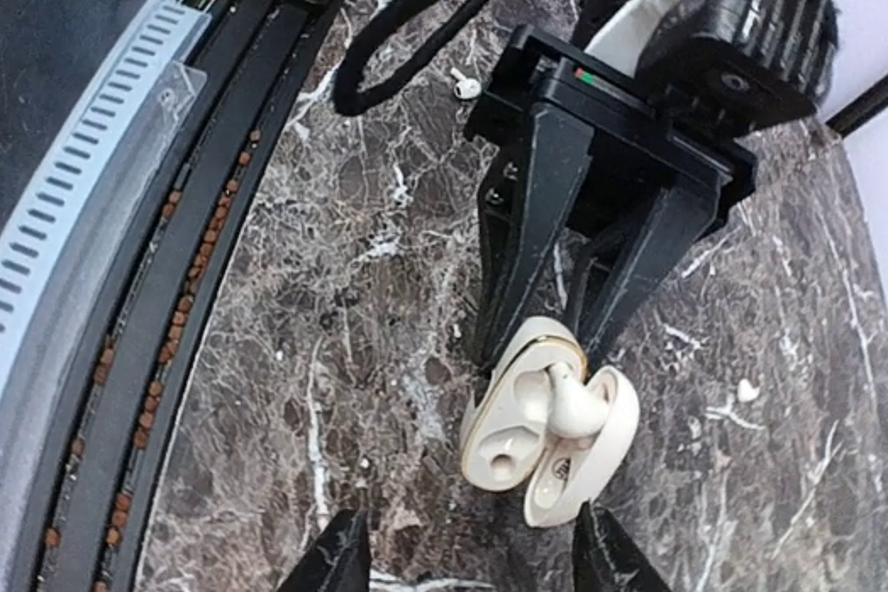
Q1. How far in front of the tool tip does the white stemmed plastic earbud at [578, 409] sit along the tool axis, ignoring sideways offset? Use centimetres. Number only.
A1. 5.0

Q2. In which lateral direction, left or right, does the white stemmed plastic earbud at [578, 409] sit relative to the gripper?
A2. right

